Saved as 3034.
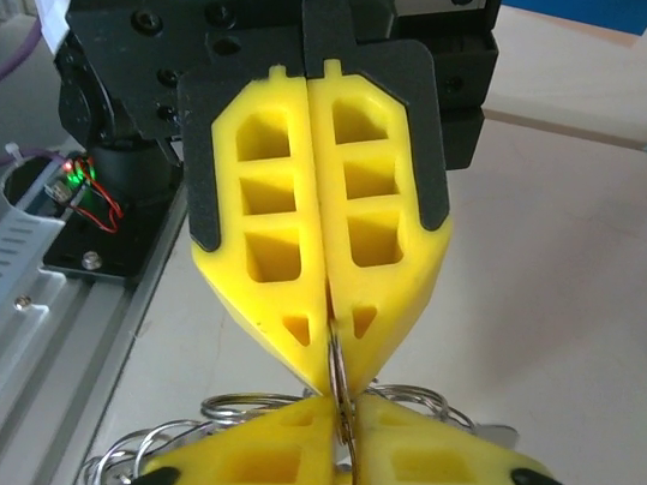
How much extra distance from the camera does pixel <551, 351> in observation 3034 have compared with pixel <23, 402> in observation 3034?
Relative to the camera, pixel <551, 351> in observation 3034 is deeper than pixel <23, 402> in observation 3034 by 3.5 inches.
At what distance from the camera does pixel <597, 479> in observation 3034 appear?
Relative to the camera, pixel <597, 479> in observation 3034 sits at a depth of 11.8 inches.
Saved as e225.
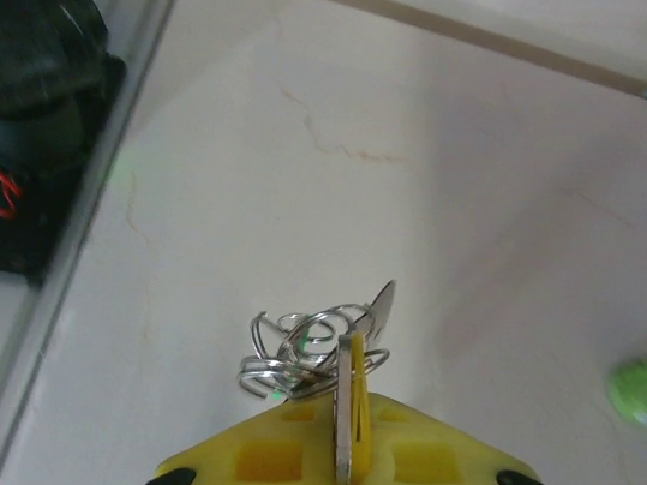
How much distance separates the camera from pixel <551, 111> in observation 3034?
Pixel <551, 111> in observation 3034 appears at a camera distance of 26.2 inches.
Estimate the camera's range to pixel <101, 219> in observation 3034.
Pixel <101, 219> in observation 3034 has a depth from the camera of 14.7 inches.
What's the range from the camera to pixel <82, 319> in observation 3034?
The depth of pixel <82, 319> in observation 3034 is 12.7 inches.
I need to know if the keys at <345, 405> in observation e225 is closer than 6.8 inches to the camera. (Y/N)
Y.
